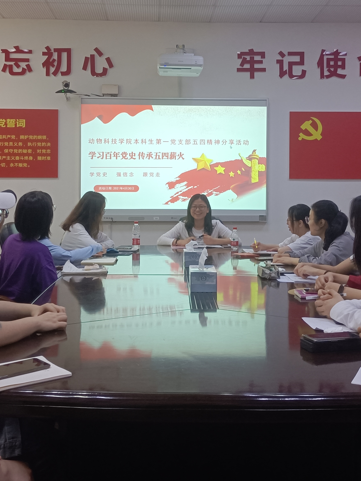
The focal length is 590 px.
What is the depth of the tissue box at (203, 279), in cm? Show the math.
Opposite edges: (189, 279), (217, 279)
Real span ≈ 13.7 cm
Span in pixels = 217 - 189 = 28 px
Depth = focal length · real span / span in pixels = 590 · 13.7 / 28 = 288.7 cm
